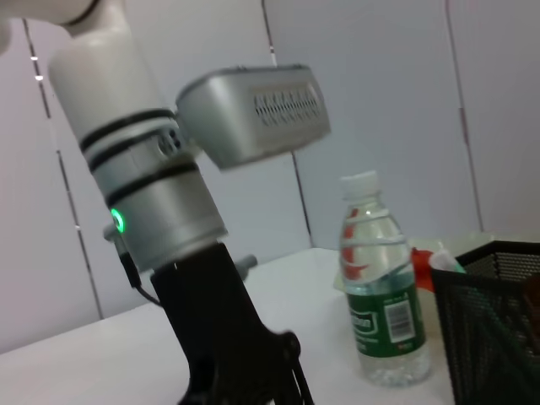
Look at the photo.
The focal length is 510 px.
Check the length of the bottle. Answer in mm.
It's about 177 mm long.
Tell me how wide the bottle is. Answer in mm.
60 mm wide.
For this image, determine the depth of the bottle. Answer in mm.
412 mm or so.
